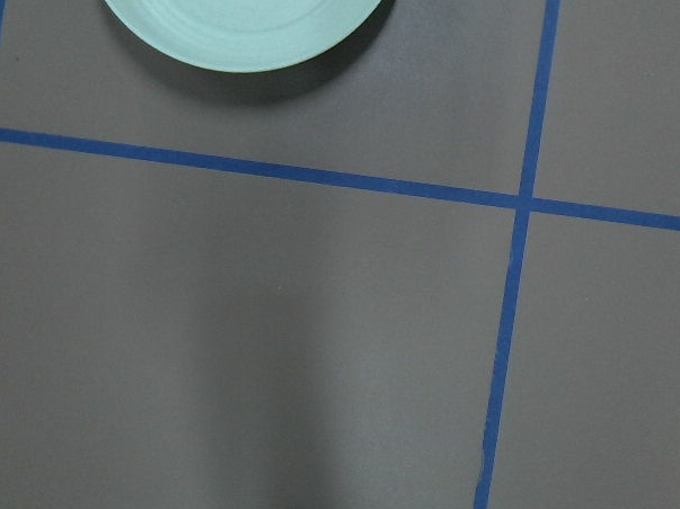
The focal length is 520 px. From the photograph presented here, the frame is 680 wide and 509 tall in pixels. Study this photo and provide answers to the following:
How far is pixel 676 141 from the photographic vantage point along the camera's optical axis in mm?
377

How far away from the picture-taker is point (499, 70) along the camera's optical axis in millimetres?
379

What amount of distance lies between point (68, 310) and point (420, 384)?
269 millimetres

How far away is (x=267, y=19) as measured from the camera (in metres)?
0.375

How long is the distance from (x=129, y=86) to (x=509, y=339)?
0.338 metres

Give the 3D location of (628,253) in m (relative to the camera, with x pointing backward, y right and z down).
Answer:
(-0.380, 0.211, 0.000)

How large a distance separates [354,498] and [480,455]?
100 mm

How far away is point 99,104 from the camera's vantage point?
1.266ft

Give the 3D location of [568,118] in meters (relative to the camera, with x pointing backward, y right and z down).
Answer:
(-0.378, 0.167, -0.099)

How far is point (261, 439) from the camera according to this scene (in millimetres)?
390

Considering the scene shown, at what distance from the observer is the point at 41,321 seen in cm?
39.1

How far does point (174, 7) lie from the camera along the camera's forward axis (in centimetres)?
37.4

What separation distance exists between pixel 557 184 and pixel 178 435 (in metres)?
0.338

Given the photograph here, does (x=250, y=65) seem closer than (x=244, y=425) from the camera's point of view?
Yes

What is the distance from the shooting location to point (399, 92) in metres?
0.381

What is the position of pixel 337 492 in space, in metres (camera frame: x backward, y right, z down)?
(-0.389, -0.002, 0.179)

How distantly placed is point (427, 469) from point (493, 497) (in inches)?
2.10

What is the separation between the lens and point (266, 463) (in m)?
0.390

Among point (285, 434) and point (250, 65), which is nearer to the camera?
point (250, 65)

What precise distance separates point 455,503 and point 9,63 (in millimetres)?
468

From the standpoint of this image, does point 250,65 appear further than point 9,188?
No
